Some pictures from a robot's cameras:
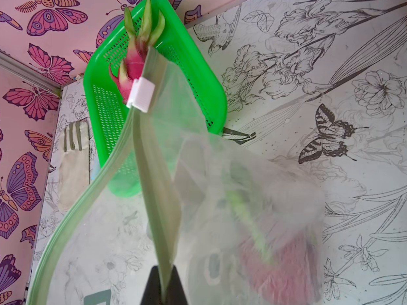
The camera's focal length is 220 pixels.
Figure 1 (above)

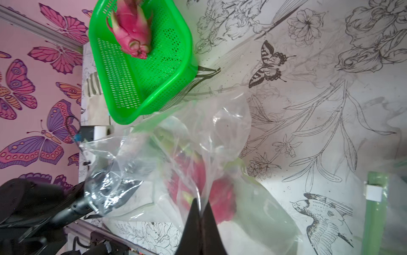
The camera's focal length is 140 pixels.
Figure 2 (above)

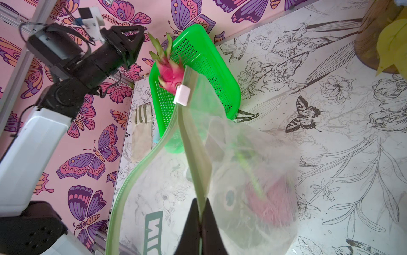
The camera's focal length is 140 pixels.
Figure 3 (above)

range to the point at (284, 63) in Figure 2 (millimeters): 269
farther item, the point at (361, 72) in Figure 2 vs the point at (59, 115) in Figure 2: point at (59, 115) in Figure 2
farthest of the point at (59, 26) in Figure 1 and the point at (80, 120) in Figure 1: point at (80, 120) in Figure 1
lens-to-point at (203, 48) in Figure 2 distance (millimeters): 353
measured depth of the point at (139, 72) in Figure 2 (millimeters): 456
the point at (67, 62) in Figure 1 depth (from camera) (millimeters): 661
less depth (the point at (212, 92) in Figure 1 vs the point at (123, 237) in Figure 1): point at (212, 92) in Figure 1
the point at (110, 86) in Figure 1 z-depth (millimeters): 547
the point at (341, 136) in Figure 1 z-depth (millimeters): 359
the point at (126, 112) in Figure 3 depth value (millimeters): 846
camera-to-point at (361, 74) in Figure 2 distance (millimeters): 219
